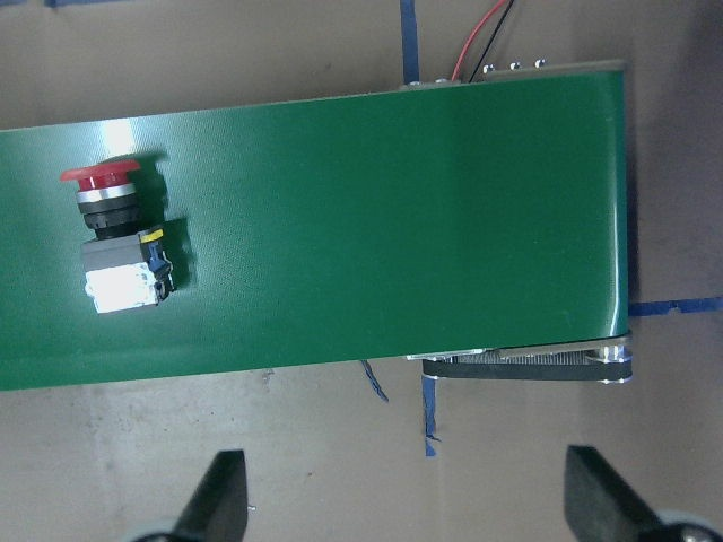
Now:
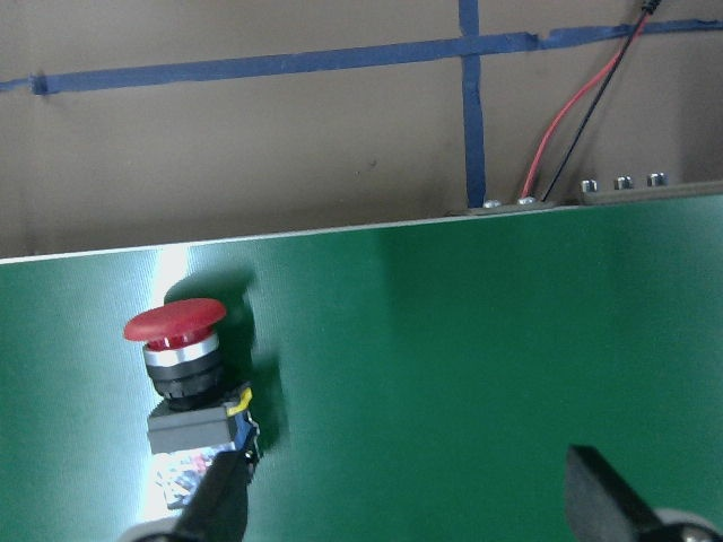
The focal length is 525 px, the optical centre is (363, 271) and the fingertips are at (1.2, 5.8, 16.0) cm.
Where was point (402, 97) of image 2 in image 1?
[352, 11]
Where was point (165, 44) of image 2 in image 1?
out of view
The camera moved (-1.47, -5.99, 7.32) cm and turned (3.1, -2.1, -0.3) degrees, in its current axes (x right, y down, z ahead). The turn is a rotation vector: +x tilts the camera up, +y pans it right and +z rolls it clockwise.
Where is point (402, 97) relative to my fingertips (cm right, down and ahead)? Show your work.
Same point in image 1: (352, 11)
Lens distortion: small
With the camera's turn undone = (352, 11) rotated by (-3.1, 2.1, 0.3) degrees = (373, 45)
Disparity in y = 45 - 97 = -52 px
Pixels from centre = 45 - 271 = -226 px
Depth = (focal length * move down - pixels from centre * move ahead) / disparity = (525 * (-5.99) - (-226) * 7.32) / (-52) = (-3144.75 - (-1654.32)) / (-52) = -1490.43 / (-52) = 28.7 cm
Right of the camera = (x - centre x) * depth / focal length = (402 - 363) * 28.7 / 525 = 2.1 cm
Down from the camera = (y - centre y) * depth / focal length = (97 - 271) * 28.7 / 525 = -9.5 cm
From the fingertips = (right, down, depth) - fingertips = (2.1, -9.5, 28.7) - (1.2, 5.8, 16.0) = (0.9, -15.3, 12.7) cm
Is that point where the fingertips would close? no
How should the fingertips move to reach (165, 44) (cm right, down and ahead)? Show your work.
Same point in image 1: out of view, so can't triangulate
Depth by eye ≈ 28.4 cm
Right of the camera = (x - centre x) * depth / focal length = (165 - 363) * 28.4 / 525 = -10.7 cm
Down from the camera = (y - centre y) * depth / focal length = (44 - 271) * 28.4 / 525 = -12.3 cm
From the fingertips = (right, down, depth) - fingertips = (-10.7, -12.3, 28.4) - (1.2, 5.8, 16.0) = (-11.9, -18.1, 12.4) cm
Is that point where the fingertips would close? no
